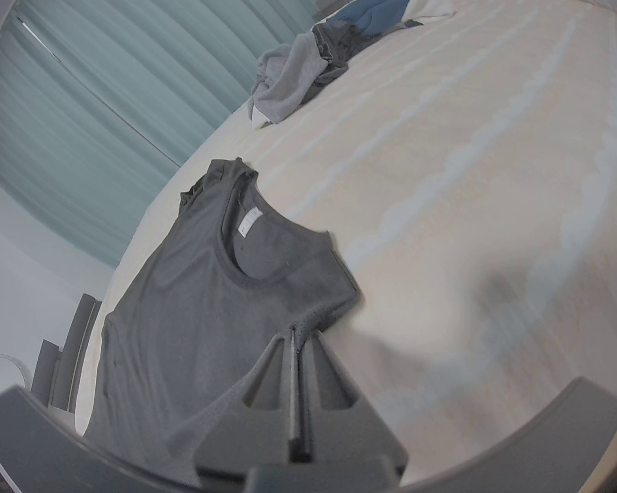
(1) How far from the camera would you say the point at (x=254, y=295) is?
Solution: 0.137m
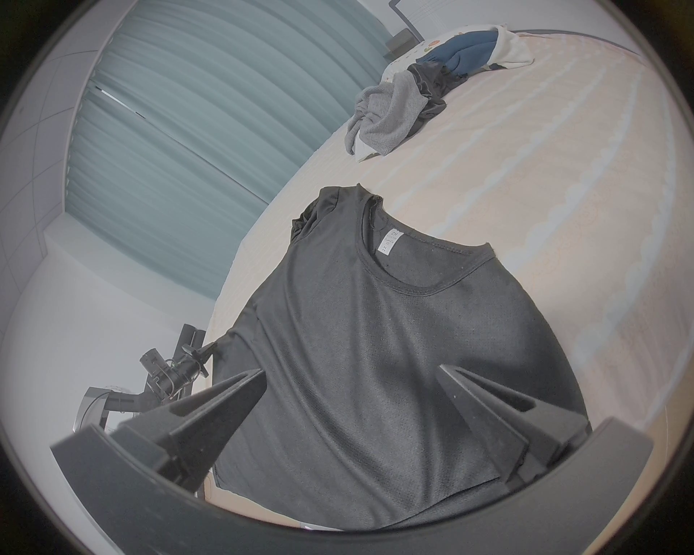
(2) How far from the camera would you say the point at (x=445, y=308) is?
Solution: 0.131m
